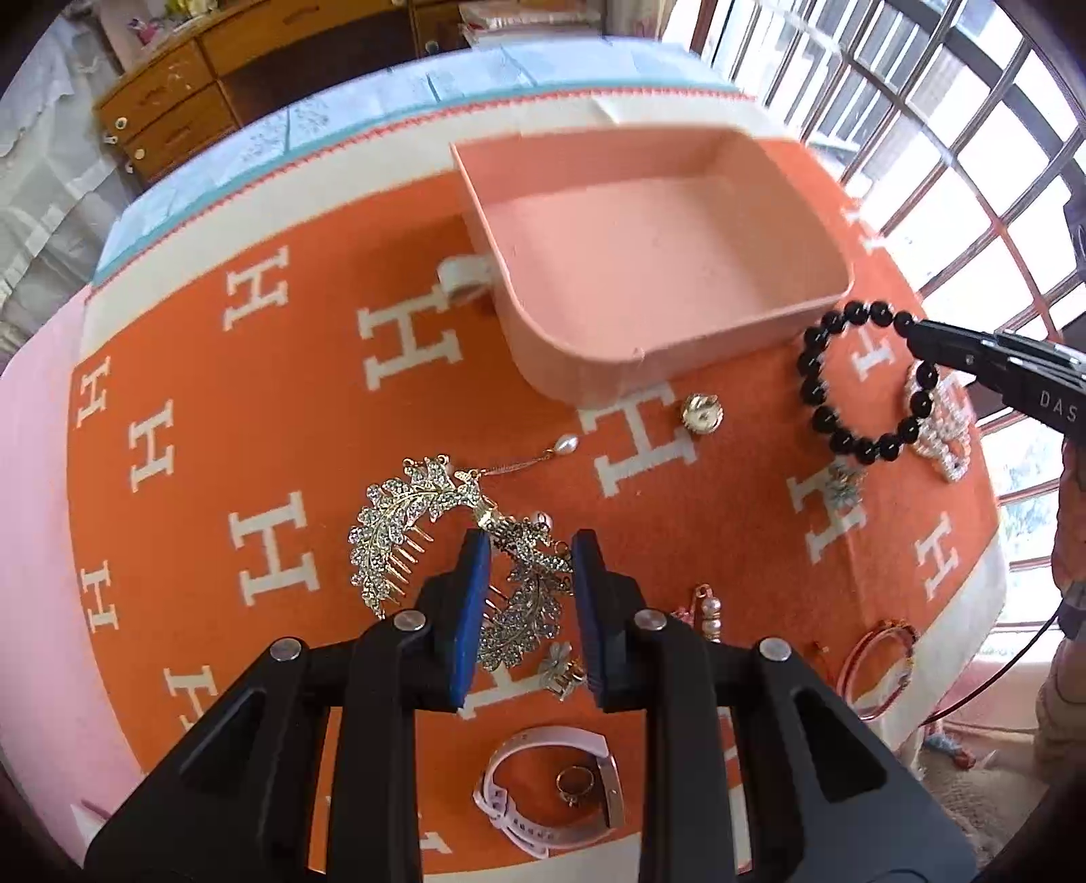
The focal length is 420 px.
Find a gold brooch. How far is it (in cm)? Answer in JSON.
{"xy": [703, 411], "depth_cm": 17.2}
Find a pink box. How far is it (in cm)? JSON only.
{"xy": [679, 340], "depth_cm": 13.4}
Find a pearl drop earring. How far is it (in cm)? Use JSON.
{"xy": [564, 445], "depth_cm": 17.0}
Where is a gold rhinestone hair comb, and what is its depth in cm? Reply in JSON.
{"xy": [401, 524], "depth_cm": 15.5}
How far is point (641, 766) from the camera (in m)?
0.132
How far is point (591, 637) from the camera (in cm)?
7.7
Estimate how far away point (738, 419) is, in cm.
17.6
